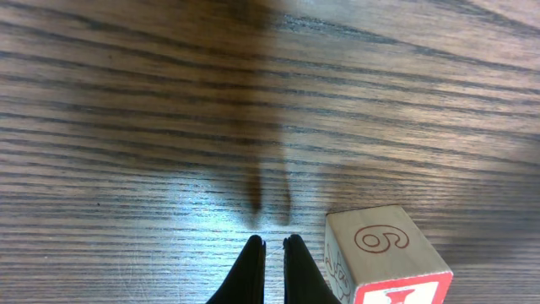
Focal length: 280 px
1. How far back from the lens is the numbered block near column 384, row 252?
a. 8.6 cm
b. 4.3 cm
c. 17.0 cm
a. 8.6 cm
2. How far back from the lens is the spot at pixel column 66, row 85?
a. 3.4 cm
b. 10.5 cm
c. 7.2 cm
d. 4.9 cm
c. 7.2 cm
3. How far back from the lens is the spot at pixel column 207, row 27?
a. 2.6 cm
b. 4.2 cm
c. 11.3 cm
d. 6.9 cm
d. 6.9 cm
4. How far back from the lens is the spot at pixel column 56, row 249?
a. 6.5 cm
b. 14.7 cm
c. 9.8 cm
c. 9.8 cm
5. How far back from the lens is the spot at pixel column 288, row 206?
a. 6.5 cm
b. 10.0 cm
b. 10.0 cm
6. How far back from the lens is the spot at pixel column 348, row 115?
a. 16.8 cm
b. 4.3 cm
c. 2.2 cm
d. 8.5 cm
d. 8.5 cm
